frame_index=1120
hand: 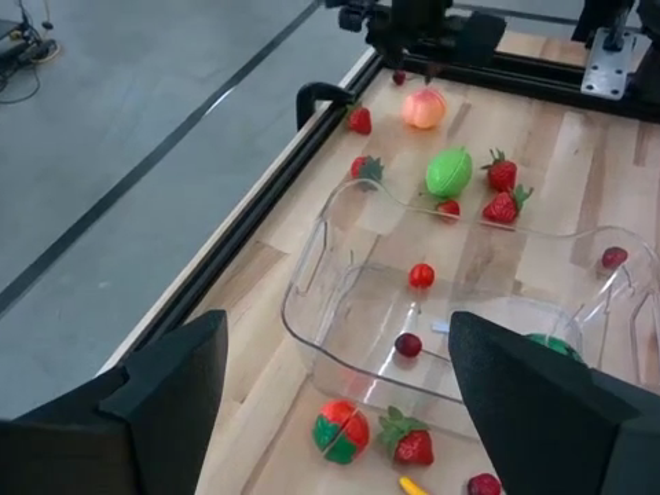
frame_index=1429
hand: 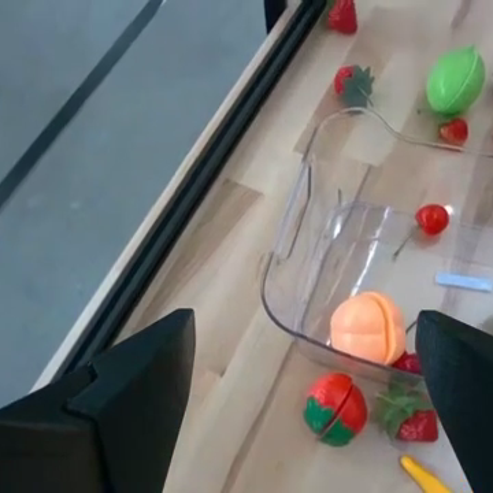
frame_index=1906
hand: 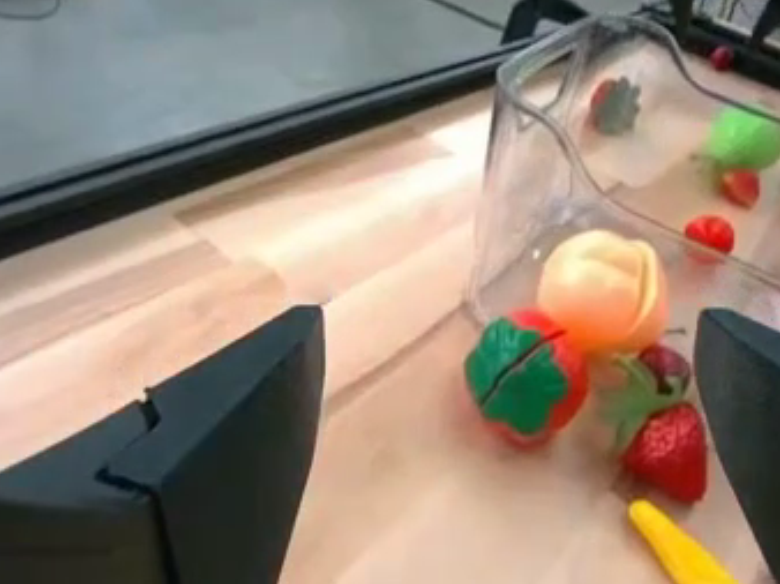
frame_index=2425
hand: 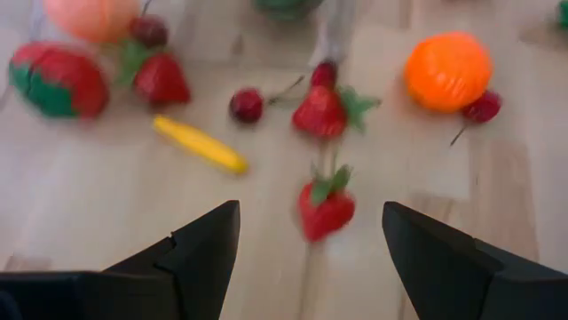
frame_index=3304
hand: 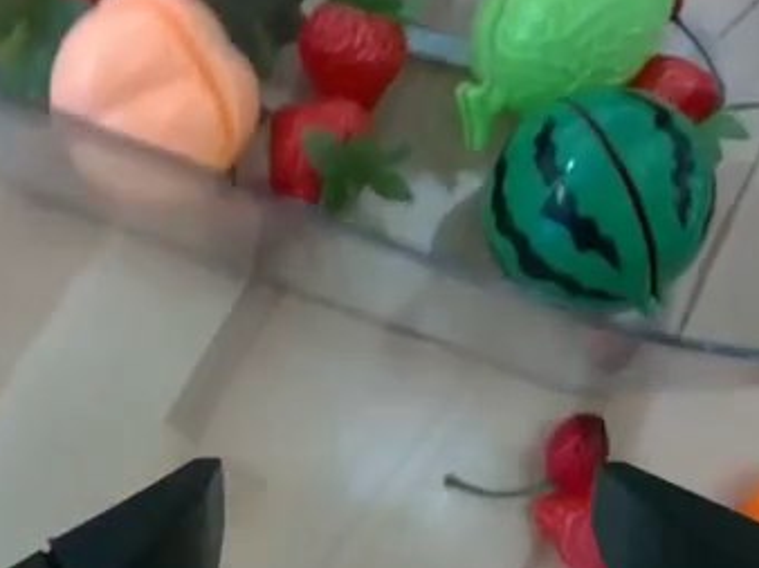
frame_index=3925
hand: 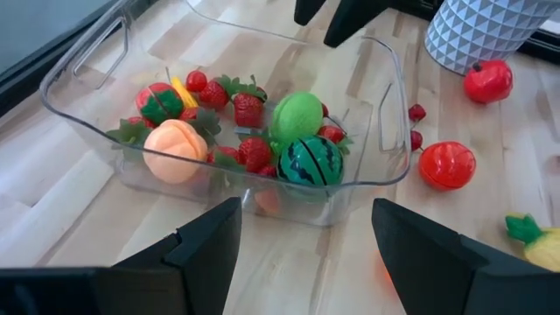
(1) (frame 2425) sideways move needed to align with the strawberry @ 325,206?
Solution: Right by 0.011 m
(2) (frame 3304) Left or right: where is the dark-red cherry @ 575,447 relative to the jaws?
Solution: Right
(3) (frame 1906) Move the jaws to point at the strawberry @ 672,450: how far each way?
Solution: Right by 0.075 m, then down by 0.125 m
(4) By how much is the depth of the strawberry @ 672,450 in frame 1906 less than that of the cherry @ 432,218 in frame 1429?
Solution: 0.086 m
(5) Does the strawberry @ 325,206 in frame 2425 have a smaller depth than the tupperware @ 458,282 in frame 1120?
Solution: Yes
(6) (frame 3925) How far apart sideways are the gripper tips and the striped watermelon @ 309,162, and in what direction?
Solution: Right by 0.012 m
